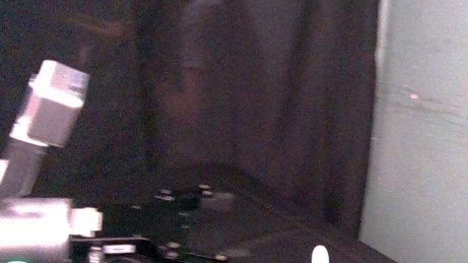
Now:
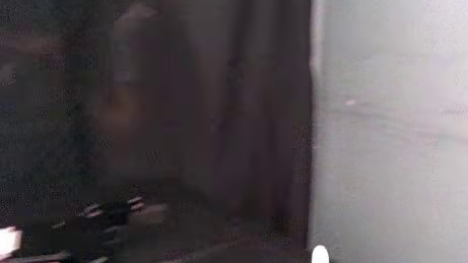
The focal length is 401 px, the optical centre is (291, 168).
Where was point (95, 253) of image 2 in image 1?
[170, 236]
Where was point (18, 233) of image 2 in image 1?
[103, 212]
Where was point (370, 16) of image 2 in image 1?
[441, 7]
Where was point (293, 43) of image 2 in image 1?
[358, 33]
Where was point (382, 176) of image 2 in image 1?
[442, 174]
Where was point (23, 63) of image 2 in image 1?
[100, 47]
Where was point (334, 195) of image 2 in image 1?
[389, 190]
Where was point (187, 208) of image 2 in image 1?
[245, 195]
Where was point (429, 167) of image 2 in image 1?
out of view
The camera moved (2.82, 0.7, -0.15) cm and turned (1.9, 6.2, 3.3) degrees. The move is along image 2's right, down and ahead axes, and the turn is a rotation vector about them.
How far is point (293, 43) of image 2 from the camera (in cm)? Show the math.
In image 1: (358, 33)
Lens distortion: small
Without the rotation = (358, 33) rotated by (-1.9, -6.2, -3.3) degrees = (306, 47)
Shift in x = 306 - 293 = 13 px
Pixels from centre = 306 - 291 = 15 px
Depth = (focal length * move right - pixels from centre * move ahead) / shift = (401 * 2.82 - 15 * (-0.15)) / 13 = (1130.82 - (-2.25)) / 13 = 1133.07 / 13 = 87.2 cm
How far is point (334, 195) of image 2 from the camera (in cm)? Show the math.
In image 1: (389, 190)
Lens distortion: small
Without the rotation = (389, 190) rotated by (-1.9, -6.2, -3.3) degrees = (346, 198)
Shift in x = 346 - 334 = 12 px
Pixels from centre = 346 - 291 = 55 px
Depth = (focal length * move right - pixels from centre * move ahead) / shift = (401 * 2.82 - 55 * (-0.15)) / 12 = (1130.82 - (-8.25)) / 12 = 1139.07 / 12 = 94.9 cm
